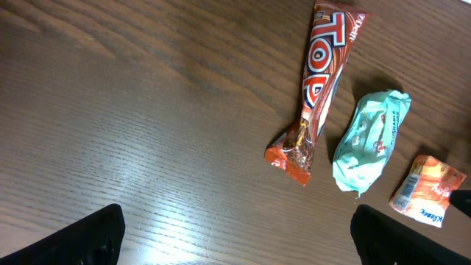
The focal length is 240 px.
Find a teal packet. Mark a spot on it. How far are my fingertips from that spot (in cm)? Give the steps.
Where the fingertips would meet: pixel (235, 217), depth ≈ 9.5 cm
Teal packet: pixel (363, 152), depth ≈ 24.3 cm
Ahead = object depth - fingertip depth = 24.3 - 9.5 = 14.8 cm
Right of the fingertips ≈ 13.0 cm
Down from the fingertips ≈ -1.5 cm
Straight-line distance = sqrt(ahead^2 + right^2 + down^2) = sqrt(14.8^2 + 13.0^2 + (-1.5)^2) = 19.8 cm
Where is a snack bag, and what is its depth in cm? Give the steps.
Pixel: (419, 199)
Edge pixels: (413, 218), (441, 162)
Span in pixels = sqrt((441 - 413)^2 + (218 - 162)^2) = 63 px
Physical span ≈ 7.3 cm
Distance = focal length * physical span / span in pixels = 240 * 7.3 / 63 = 27.8 cm
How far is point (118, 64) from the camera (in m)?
0.215
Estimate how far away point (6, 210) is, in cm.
22.3
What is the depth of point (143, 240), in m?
0.254
